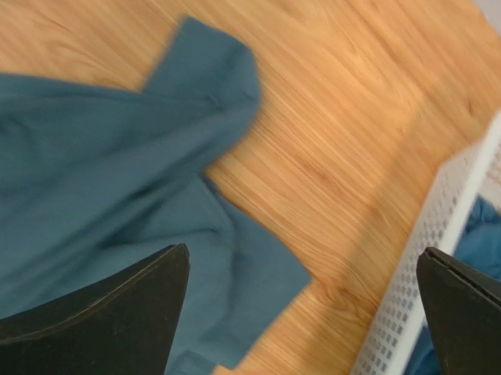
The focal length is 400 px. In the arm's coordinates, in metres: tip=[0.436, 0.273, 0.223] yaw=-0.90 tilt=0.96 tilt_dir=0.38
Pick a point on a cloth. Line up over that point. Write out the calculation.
Cloth: at (490, 250)
Spot straight below the gripper: (221, 234)
Offset right in the image ≈ 0.276 m
Offset up in the image ≈ -0.024 m
Image right, in the arm's axes = (cos(yaw), sin(yaw)) = (cos(-0.90), sin(-0.90)) = (0.622, -0.783)
Image up, in the arm's axes = (-sin(yaw), cos(yaw)) = (0.783, 0.622)
Move = offset right * image right + offset up * image up = 0.276 * (0.622, -0.783) + (-0.024) * (0.783, 0.622) = (0.153, -0.231) m
New position = tip + move = (0.436, 0.273) + (0.153, -0.231) = (0.589, 0.042) m
Distance to move = sqrt(0.153^2 + (-0.231)^2) = 0.277 m
Lined up before moving (within 0.02 m)? 0.277 >= 0.02, so no
